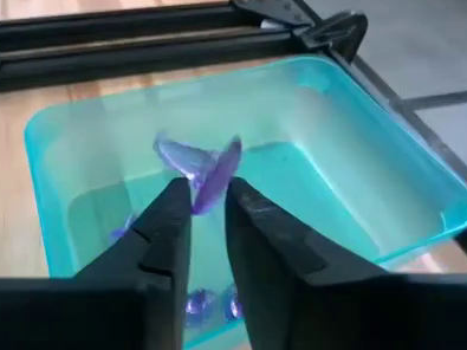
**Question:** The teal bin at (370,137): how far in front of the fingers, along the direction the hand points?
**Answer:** Around 0.109 metres forward.

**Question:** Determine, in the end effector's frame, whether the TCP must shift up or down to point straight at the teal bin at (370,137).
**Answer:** You'd move down.

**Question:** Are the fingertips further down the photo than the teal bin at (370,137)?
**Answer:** Yes.

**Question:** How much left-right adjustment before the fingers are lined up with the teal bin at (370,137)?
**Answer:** Estimate: 0.100 metres to the right.

